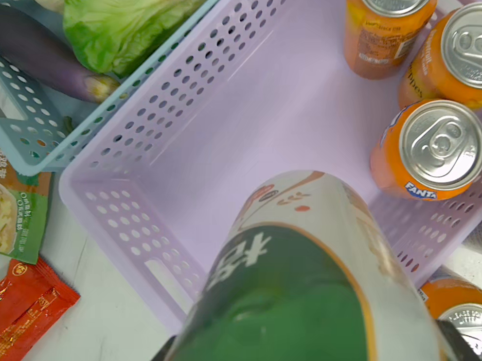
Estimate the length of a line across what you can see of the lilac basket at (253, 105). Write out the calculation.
True size ≈ 24.5 cm
Opposite edges: (190, 32), (442, 262)
Size in pixels = √((442 − 190)² + (262 − 32)²) = 341 px
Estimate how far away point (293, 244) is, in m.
0.080
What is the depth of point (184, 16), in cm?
27.6
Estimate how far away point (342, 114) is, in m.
0.320
